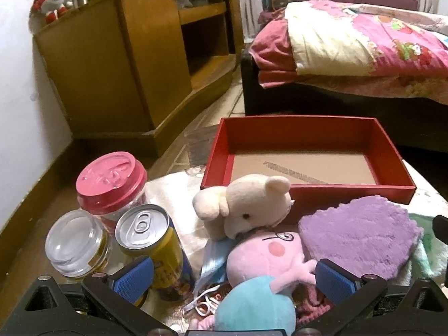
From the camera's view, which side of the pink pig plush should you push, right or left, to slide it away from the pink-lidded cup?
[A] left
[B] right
[A] left

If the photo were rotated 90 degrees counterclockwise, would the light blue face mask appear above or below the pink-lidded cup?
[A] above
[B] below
[A] above

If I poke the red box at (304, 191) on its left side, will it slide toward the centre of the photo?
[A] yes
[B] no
[B] no

